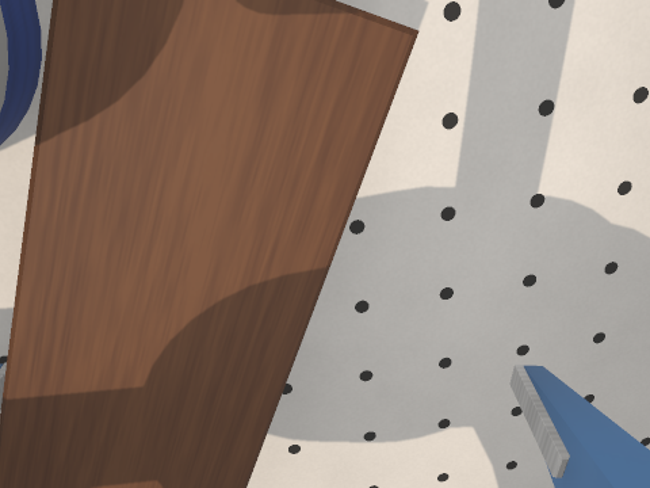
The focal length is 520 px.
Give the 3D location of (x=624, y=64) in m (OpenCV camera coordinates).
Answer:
(0.057, -0.034, 0.104)

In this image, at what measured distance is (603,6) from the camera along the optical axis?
9.8cm

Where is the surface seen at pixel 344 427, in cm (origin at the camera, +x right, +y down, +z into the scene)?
(0.5, 4.6, 13.1)

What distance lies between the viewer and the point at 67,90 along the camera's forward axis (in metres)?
0.07

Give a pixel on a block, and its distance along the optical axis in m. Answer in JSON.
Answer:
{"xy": [182, 229], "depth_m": 0.078}

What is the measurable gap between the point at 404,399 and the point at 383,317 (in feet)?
0.08

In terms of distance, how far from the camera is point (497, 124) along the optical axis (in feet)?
0.34

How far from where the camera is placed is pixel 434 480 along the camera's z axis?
0.14 m

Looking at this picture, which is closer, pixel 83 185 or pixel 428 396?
pixel 83 185

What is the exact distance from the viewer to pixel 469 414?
0.14 metres

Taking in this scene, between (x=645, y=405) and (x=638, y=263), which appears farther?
(x=645, y=405)

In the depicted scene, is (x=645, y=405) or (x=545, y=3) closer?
(x=545, y=3)

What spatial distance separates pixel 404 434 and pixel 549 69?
0.299 ft

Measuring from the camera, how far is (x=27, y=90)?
0.272 ft

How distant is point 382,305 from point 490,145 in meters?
0.04

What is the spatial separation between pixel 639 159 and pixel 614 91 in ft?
0.06

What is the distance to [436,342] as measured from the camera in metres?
0.12

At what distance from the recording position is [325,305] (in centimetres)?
11.5
